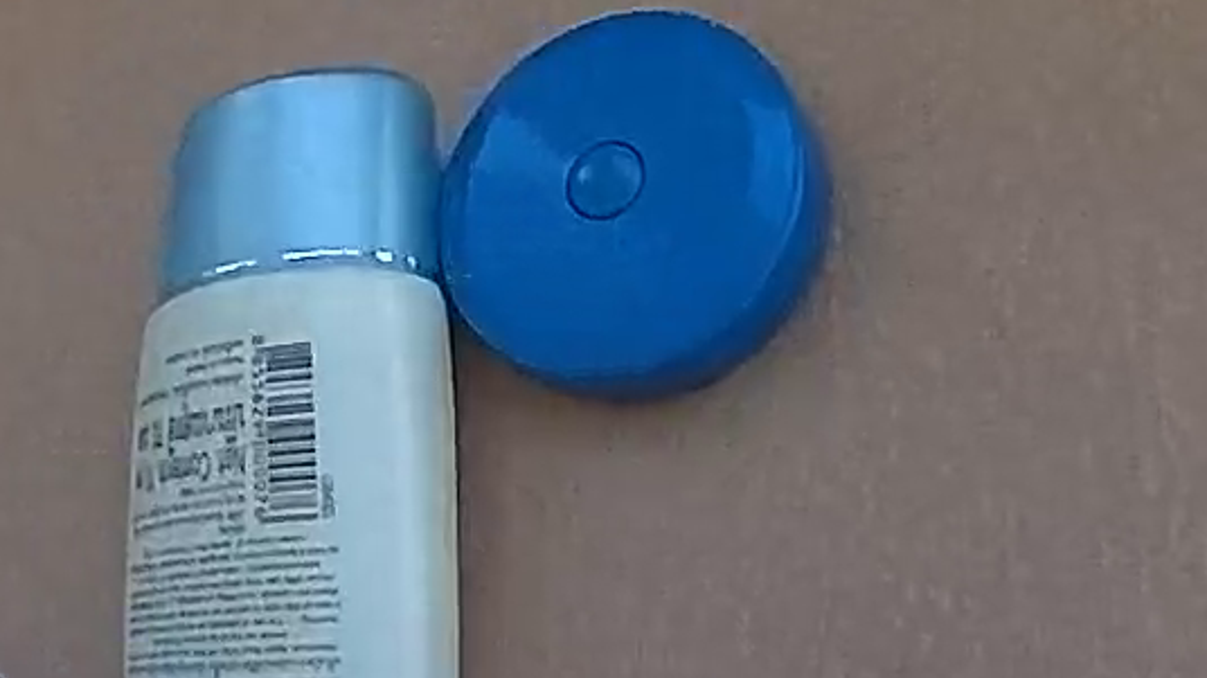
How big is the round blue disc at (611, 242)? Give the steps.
Actual size ≈ 4.9 cm
Edges: (526, 371), (746, 41)
Size in pixels = sqrt((746 - 526)^2 + (371 - 41)^2) = 397 px
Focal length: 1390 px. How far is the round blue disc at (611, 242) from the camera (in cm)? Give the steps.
Depth = focal length * actual size / size in pixels = 1390 * 4.9 / 397 = 17.2 cm
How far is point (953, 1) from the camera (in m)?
0.170
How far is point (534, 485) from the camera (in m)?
0.179
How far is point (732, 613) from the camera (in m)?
0.161
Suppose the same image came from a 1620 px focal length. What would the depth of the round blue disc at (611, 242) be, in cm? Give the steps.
Depth = focal length * actual size / size in pixels = 1620 * 4.9 / 397 = 20.0 cm
